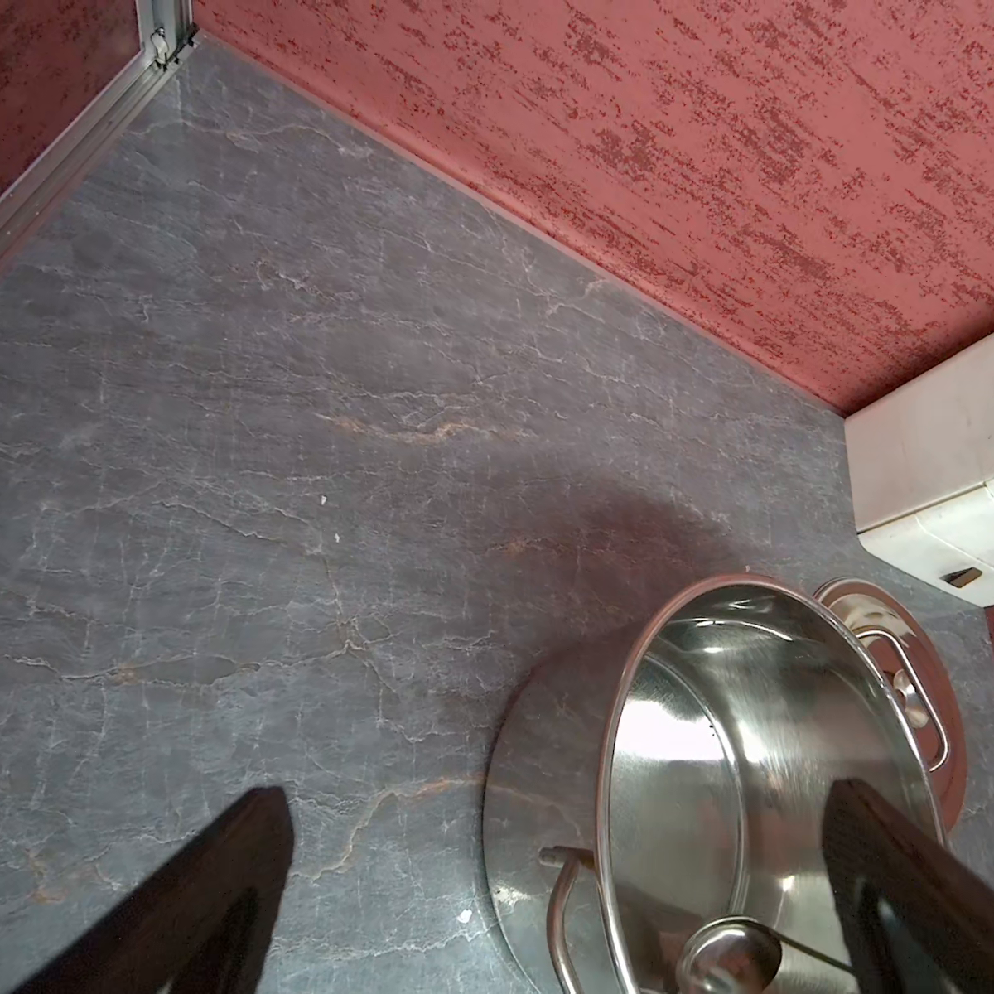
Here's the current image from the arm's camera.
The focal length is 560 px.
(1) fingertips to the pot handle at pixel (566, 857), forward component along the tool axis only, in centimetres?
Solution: about 10.4 centimetres
